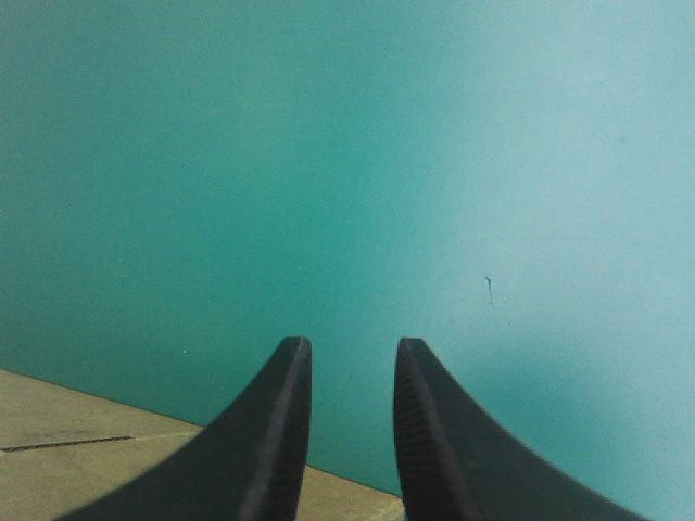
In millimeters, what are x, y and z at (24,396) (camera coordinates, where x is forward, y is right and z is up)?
(283, -168, -84)

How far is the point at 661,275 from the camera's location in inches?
9.11

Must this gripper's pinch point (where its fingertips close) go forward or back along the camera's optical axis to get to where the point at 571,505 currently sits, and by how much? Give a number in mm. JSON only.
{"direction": "back", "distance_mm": 60}

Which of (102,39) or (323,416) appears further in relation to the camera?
(102,39)

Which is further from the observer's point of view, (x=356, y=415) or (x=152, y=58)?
(x=152, y=58)

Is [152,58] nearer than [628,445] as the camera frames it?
No

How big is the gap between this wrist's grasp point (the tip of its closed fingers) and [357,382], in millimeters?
147

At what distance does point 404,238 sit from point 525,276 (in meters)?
0.060

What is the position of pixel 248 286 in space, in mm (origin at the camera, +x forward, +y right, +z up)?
(295, -54, -28)

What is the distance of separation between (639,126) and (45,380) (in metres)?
0.351

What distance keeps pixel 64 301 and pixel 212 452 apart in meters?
0.301

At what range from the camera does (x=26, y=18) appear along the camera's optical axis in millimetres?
402

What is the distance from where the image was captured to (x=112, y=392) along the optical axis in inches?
12.09

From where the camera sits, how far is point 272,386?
0.094 m

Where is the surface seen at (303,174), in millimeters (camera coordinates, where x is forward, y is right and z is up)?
(299, -24, 34)

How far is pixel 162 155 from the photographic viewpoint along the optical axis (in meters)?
0.334

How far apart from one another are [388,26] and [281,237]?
0.132m

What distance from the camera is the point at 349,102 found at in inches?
11.78

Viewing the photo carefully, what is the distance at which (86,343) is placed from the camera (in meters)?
0.321

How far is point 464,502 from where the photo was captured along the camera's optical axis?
63mm

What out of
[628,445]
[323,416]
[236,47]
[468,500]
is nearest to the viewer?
[468,500]

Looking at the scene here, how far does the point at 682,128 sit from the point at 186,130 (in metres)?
0.265

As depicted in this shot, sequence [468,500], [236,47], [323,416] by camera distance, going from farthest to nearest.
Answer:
1. [236,47]
2. [323,416]
3. [468,500]

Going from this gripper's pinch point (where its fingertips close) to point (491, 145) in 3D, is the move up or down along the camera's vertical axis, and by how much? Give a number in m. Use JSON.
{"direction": "up", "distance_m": 0.077}

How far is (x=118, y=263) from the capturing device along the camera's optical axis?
326mm

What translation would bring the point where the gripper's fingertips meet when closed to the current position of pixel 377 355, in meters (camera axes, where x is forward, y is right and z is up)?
(0.141, 0.014, -0.027)

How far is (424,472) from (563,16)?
253 millimetres
